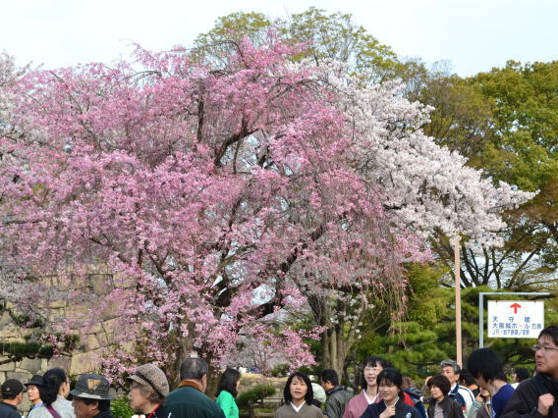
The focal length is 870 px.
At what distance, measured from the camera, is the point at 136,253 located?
1621 centimetres

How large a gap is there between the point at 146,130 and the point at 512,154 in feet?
68.8

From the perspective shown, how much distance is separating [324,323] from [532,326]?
23.9 ft

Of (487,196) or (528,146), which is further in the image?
(528,146)

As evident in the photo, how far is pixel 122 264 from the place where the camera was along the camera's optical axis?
15.2m

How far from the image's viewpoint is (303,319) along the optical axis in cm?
2427

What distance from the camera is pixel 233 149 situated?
1908 cm

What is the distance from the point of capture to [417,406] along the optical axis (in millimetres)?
8050

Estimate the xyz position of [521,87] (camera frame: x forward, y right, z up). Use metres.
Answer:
(37.21, 10.30, 5.16)

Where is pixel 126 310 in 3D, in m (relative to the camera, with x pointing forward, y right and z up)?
(15.52, -2.71, -1.81)

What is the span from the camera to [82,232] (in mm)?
15875

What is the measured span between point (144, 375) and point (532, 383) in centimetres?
234

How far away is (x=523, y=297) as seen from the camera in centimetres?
3533

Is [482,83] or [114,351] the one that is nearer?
[114,351]

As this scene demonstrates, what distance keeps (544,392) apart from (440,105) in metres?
30.7

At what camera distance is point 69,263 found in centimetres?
1718

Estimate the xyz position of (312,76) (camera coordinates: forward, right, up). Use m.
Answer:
(22.06, 0.86, 3.36)

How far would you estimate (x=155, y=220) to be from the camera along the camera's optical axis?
1582cm

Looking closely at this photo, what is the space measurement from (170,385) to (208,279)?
207 centimetres

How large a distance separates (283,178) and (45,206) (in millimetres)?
4609

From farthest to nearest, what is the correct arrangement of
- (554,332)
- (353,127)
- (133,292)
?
(353,127) → (133,292) → (554,332)

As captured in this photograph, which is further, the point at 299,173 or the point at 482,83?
the point at 482,83

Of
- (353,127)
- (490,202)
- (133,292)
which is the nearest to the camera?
(133,292)
